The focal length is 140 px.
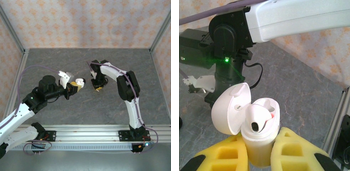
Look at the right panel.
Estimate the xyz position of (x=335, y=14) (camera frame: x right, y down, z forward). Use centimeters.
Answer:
(9.4, -9.5, 18.9)

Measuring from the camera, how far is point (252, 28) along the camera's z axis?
0.676 ft

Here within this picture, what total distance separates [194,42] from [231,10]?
9.3 centimetres

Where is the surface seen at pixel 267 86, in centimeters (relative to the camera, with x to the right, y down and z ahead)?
(1.2, 0.5, 52.7)

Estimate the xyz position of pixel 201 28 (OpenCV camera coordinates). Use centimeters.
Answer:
(-30.8, -27.7, 66.2)

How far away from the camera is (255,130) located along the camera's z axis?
71 mm

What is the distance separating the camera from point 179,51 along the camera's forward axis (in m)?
0.253

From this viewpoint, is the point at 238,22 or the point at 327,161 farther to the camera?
the point at 238,22

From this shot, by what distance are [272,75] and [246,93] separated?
1.590 feet

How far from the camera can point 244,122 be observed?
0.082m

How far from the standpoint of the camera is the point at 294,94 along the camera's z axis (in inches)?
21.36

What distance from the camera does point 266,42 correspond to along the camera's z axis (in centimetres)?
74.7

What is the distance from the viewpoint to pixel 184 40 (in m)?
0.242

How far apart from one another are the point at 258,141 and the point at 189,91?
1.034 ft

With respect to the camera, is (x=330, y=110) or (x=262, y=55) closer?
(x=330, y=110)

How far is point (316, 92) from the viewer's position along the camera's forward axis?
591 mm

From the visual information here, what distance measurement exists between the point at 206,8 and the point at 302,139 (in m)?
0.754

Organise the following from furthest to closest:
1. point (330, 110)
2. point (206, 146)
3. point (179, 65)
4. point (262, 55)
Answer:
point (262, 55)
point (330, 110)
point (179, 65)
point (206, 146)

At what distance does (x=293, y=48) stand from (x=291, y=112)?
0.419 meters

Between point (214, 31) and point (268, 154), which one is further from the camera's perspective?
point (214, 31)

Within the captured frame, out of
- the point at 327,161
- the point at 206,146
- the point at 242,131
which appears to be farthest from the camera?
the point at 206,146

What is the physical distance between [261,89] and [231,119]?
0.435m

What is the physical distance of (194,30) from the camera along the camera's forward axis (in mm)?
261
